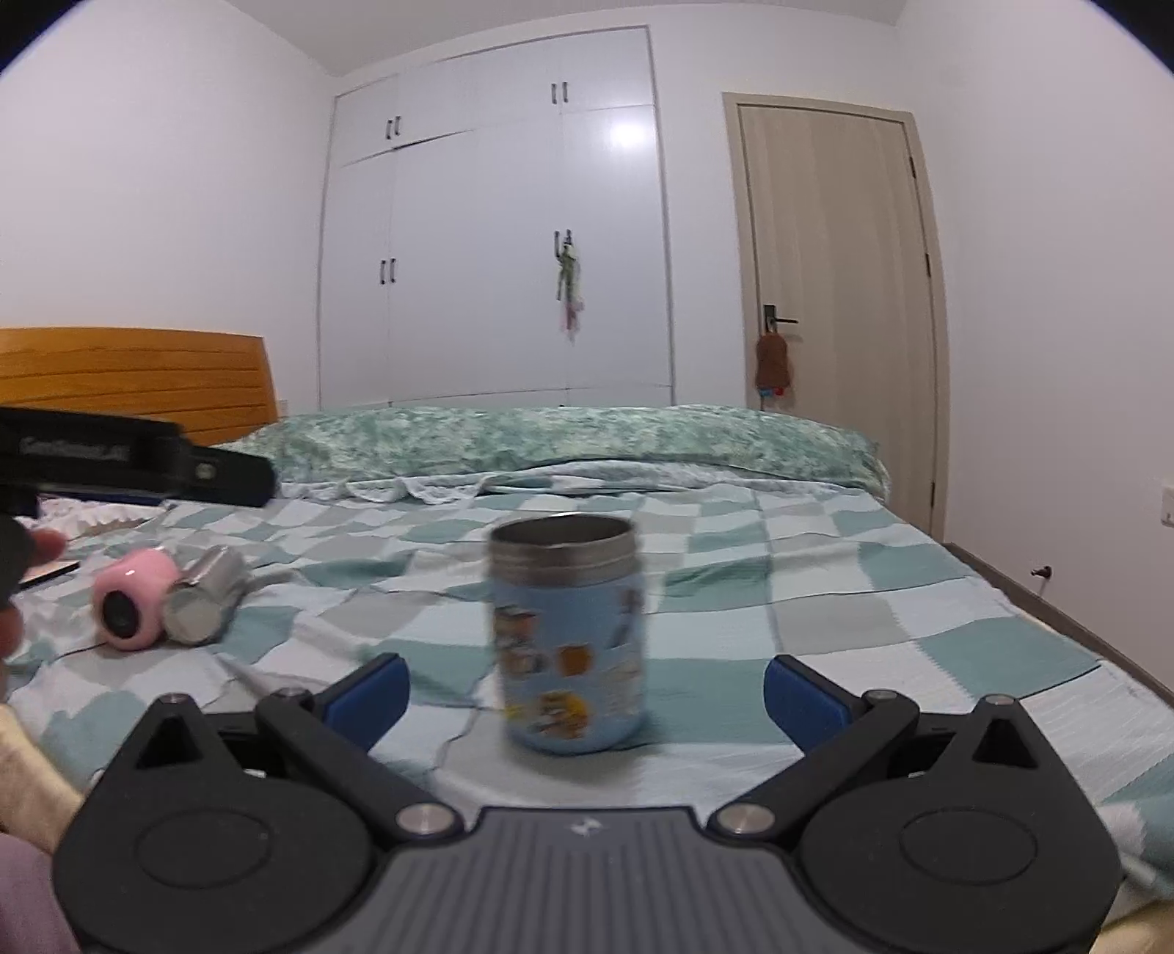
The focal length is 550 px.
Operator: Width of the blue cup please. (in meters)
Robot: It measures about 0.073 meters.
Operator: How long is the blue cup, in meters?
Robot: around 0.127 meters
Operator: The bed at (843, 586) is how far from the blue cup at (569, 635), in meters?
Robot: Roughly 0.303 meters.
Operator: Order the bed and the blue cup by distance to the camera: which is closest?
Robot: Should be the blue cup.
